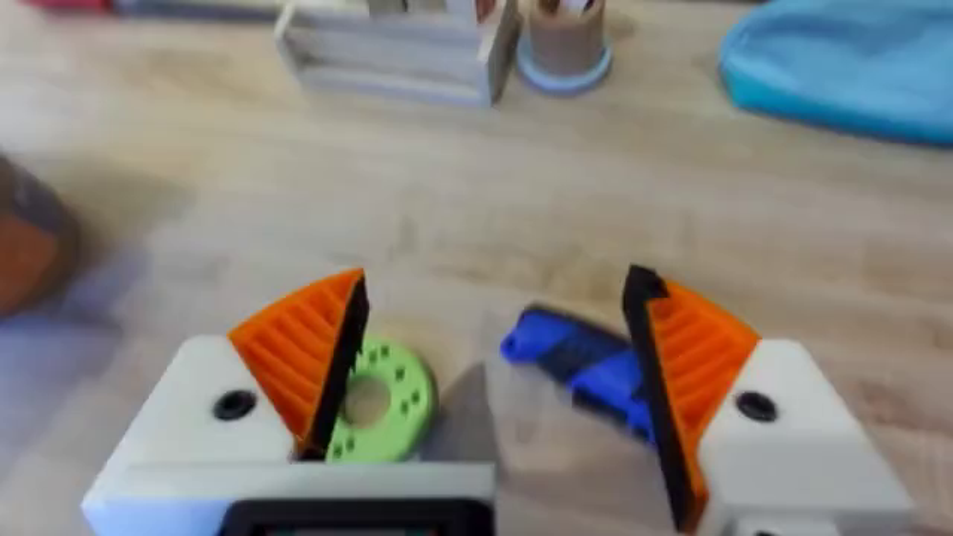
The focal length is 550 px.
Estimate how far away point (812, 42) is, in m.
0.388
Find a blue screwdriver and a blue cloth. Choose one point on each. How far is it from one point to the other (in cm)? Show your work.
Blue screwdriver: at (579, 371), depth ≈ 32.9 cm
Blue cloth: at (849, 67), depth ≈ 39.0 cm
Offset in the image plane ≈ 29.0 cm
Depth offset = 39.0 - 32.9 = 6.1 cm
Total distance = sqrt(offset in the image plane^2 + depth offset^2) = sqrt(29.0^2 + 6.1^2) = 29.6 cm
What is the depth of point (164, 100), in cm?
49.3
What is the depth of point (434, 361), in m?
0.373
